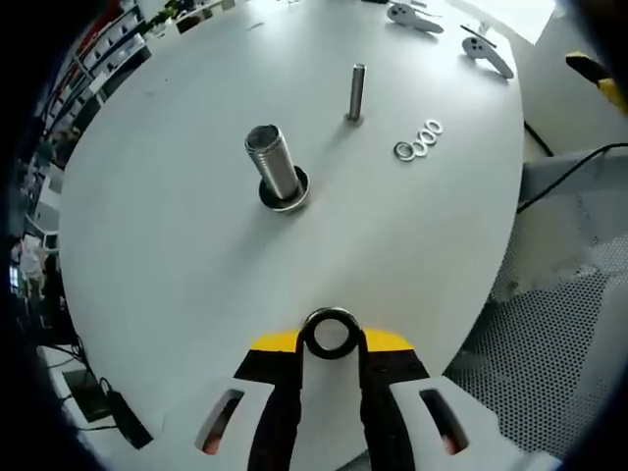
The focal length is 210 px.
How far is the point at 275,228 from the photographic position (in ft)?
0.491

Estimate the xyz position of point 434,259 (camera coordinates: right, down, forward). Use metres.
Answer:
(0.080, 0.015, 0.142)

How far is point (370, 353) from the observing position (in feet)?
0.264

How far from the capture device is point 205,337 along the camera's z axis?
0.132 metres

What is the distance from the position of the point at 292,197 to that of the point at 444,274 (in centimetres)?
12.5

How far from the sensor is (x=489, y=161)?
0.162 metres

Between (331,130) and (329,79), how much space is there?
0.286 feet

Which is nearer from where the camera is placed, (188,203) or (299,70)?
(188,203)

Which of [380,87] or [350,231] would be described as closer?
[350,231]

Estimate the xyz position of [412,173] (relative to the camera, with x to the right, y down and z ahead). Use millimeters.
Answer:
(71, -56, 158)

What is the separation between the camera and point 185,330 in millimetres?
133

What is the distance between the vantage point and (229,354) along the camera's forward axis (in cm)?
12.9

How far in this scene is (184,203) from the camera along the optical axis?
0.157 metres

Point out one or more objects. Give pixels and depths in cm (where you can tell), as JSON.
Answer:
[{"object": "thin stud", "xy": [355, 92], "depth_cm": 13.2}, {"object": "thick threaded stud", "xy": [274, 163], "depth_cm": 10.3}, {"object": "dark ring-shaped washer", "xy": [331, 316]}]

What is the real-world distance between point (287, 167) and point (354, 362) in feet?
0.446

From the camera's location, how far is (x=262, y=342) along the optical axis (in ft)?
0.288

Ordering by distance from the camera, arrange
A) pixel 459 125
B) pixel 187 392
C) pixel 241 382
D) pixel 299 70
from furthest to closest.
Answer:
pixel 299 70 → pixel 459 125 → pixel 187 392 → pixel 241 382

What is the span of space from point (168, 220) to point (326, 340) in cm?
17.5
